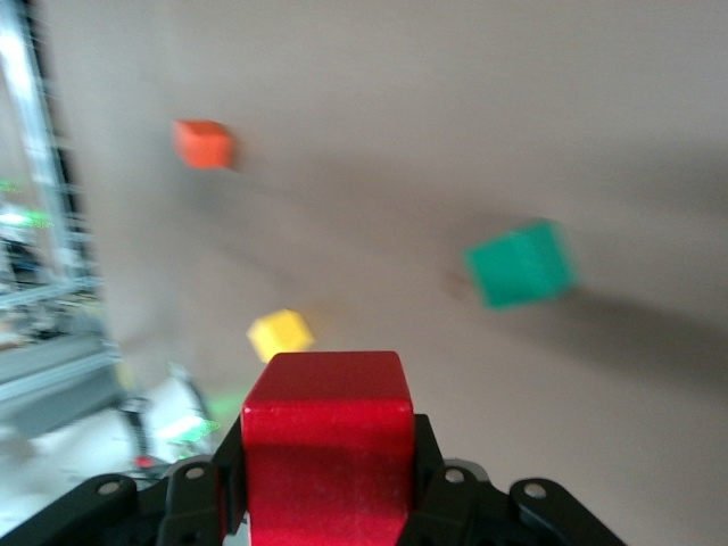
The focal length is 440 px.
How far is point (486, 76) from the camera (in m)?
0.329
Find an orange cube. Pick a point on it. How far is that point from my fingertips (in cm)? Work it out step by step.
Where the fingertips would meet: at (337, 435), depth ≈ 16.4 cm
Orange cube: at (203, 142), depth ≈ 60.2 cm
Ahead = object depth - fingertip depth = 60.2 - 16.4 = 43.8 cm
Right of the fingertips ≈ -21.4 cm
Down from the fingertips ≈ -24.1 cm
Straight-line distance = sqrt(ahead^2 + right^2 + down^2) = sqrt(43.8^2 + (-21.4)^2 + (-24.1)^2) = 54.4 cm
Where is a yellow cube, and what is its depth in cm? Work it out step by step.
Location: (281, 330)
Edges: (253, 344), (306, 325)
Size in pixels = sqrt((306 - 253)^2 + (344 - 325)^2) = 56 px
Real size ≈ 7.8 cm
Distance = focal length * real size / size in pixels = 440 * 7.8 / 56 = 61.3 cm
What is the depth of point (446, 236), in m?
0.392
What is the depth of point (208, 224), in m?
0.734
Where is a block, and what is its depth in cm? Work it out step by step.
Location: (327, 420)
Edges: (245, 448), (413, 448)
Size in pixels = 413 - 245 = 168 px
Real size ≈ 4.8 cm
Distance = focal length * real size / size in pixels = 440 * 4.8 / 168 = 12.6 cm
